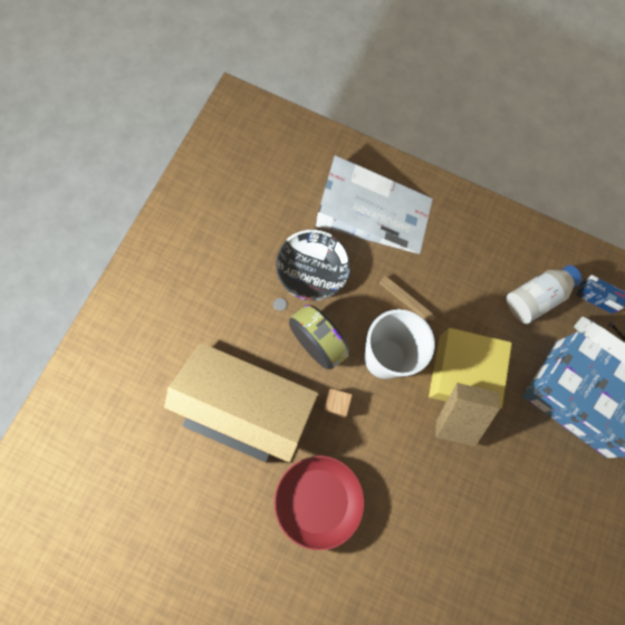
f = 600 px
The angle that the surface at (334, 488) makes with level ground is 0°.
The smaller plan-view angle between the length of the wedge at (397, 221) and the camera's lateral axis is 15°.
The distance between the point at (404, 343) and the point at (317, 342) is 13.4 centimetres.
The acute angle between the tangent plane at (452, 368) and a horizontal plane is 0°.
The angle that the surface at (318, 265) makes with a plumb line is 90°.
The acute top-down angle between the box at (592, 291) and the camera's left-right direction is 28°.
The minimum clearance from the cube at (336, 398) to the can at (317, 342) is 2.4 centimetres.
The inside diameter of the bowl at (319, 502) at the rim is 10.5 centimetres.
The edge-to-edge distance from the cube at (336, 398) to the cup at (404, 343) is 4.2 centimetres.
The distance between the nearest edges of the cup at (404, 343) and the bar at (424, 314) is 4.8 centimetres.
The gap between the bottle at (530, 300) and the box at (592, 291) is 0.9 centimetres.
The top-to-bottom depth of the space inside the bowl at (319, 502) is 2.5 centimetres.
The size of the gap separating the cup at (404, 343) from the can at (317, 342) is 2.2 centimetres.
